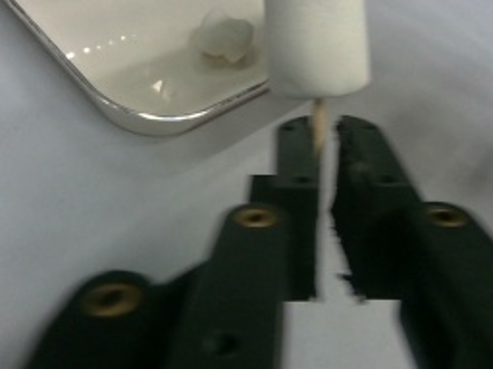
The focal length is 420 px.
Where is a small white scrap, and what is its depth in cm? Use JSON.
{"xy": [224, 35], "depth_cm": 20.0}
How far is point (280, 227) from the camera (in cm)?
6.9
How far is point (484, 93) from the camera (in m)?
0.285
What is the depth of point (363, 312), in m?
0.152
